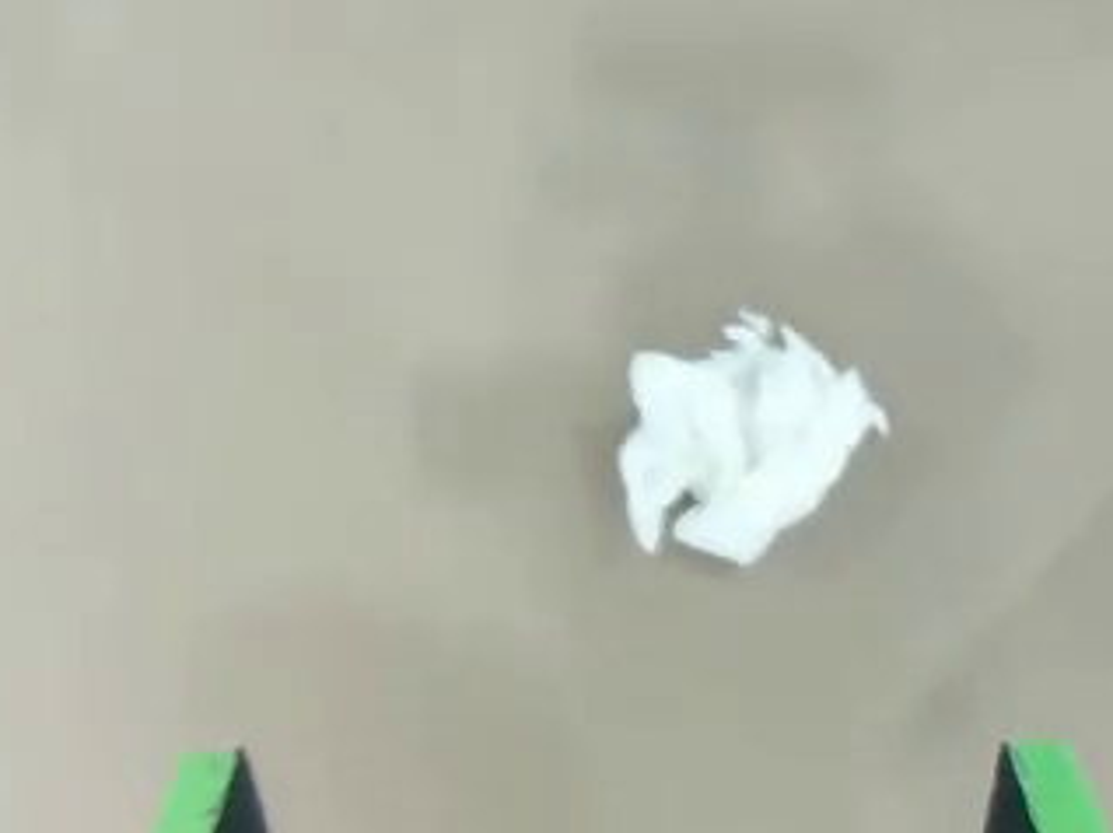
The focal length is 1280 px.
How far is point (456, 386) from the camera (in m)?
0.375
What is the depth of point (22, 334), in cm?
36.7
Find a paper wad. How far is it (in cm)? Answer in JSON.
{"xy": [743, 439], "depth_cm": 36.6}
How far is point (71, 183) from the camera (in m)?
0.359
